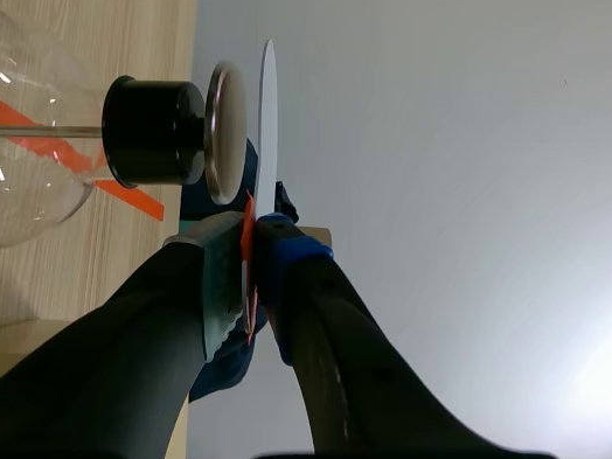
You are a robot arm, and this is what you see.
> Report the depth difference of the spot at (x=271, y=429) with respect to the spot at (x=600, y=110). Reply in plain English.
By about 75.4 centimeters.
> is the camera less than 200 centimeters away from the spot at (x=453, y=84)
Yes
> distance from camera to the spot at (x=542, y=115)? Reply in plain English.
About 112.3 centimeters from the camera.
